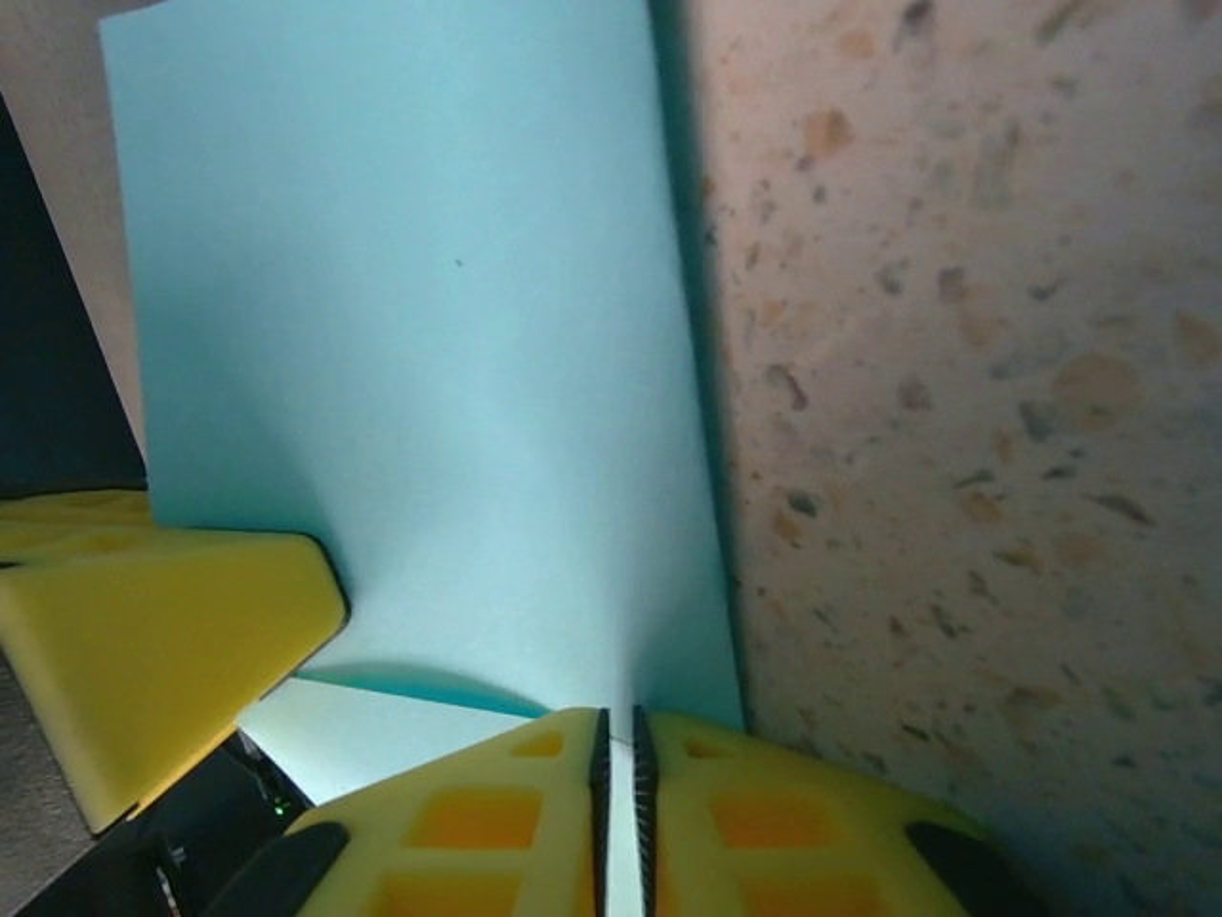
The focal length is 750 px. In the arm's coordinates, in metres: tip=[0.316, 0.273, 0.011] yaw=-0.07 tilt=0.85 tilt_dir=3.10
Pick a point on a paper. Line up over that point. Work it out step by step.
Paper: pixel (413, 316)
Going straight down, the gripper lands at: (626, 742)
Gap right in the picture ~ -0.030 m
Gap up in the picture ~ 0.049 m
Picture right, in the arm's axes = (cos(yaw), sin(yaw)) = (cos(-0.07), sin(-0.07)) = (0.998, -0.070)
Picture up, in the arm's axes = (-sin(yaw), cos(yaw)) = (0.070, 0.998)
Move = gap right * picture right + gap up * picture up = -0.030 * (0.998, -0.070) + 0.049 * (0.070, 0.998) = (-0.027, 0.051) m
Goal = tip + move = (0.316, 0.273) + (-0.027, 0.051) = (0.289, 0.324) m
Length of the move = sqrt((-0.027)**2 + 0.051**2) = 0.058 m
Lined up before the move (within 0.02 m)? 0.058 >= 0.02, so no
